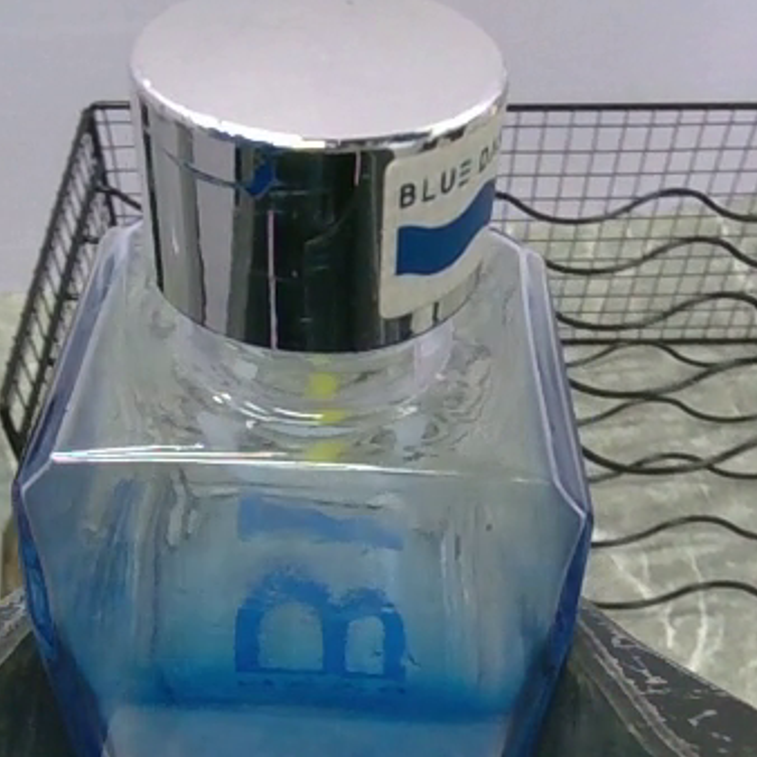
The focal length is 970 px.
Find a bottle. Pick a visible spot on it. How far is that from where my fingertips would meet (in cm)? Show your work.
Where the fingertips would meet: pixel (316, 581), depth: about 14.9 cm
Bottle: pixel (301, 493), depth: about 9.2 cm
Ahead = object depth - fingertip depth = 9.2 - 14.9 = -5.7 cm
Right of the fingertips: about 0.1 cm
Down from the fingertips: about -1.5 cm
Total distance = sqrt(ahead^2 + right^2 + down^2) = sqrt((-5.7)^2 + 0.1^2 + (-1.5)^2) = 5.9 cm
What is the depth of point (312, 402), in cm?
9.3
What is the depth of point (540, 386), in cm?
10.2
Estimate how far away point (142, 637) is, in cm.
9.9
